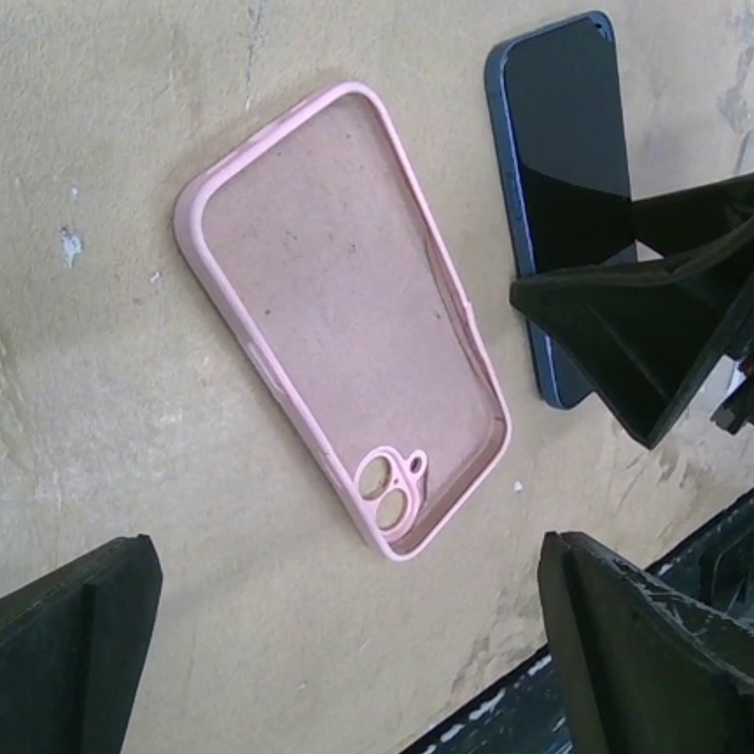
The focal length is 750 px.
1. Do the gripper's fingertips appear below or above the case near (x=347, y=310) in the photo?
below
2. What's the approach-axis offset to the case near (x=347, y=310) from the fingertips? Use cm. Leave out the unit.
10.6
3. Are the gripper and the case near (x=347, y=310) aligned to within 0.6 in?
no
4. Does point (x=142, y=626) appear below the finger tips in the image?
yes
